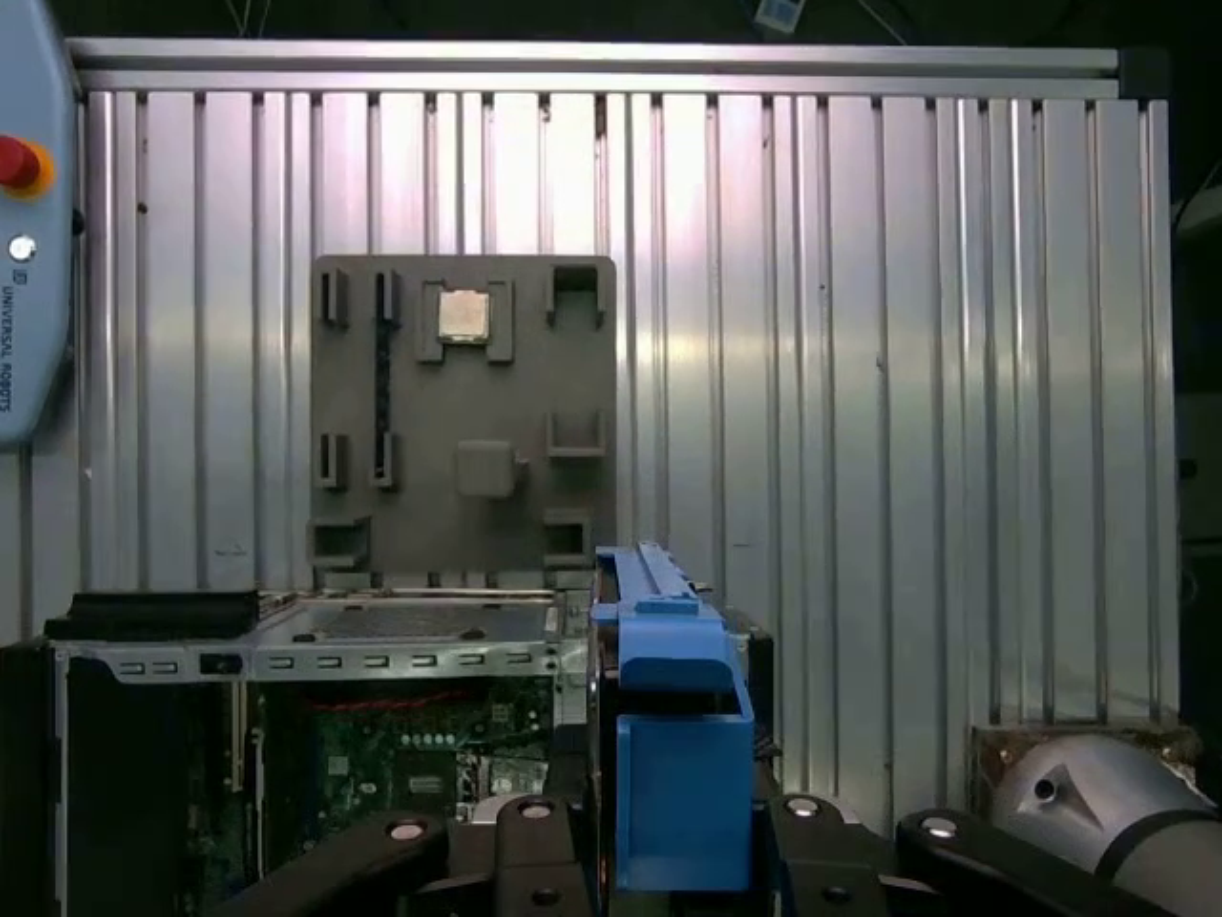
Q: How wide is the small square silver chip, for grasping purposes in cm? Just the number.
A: 3.2
